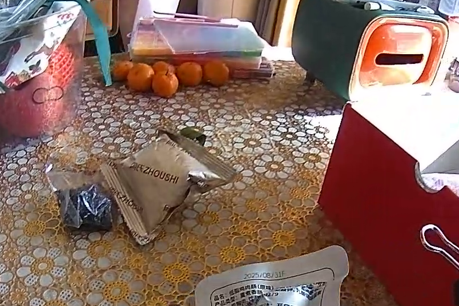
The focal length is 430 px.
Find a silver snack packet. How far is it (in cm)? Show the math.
Location: (167, 174)
Edges: (119, 209), (201, 146)
Apparent span = sqrt((201 - 119)^2 + (209 - 146)^2) = 103 px
Real span ≈ 9.3 cm
Depth = focal length * real span / apparent span = 430 * 9.3 / 103 = 38.8 cm
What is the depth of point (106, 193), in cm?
36.8
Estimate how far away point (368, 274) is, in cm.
35.2
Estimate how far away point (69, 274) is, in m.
0.31
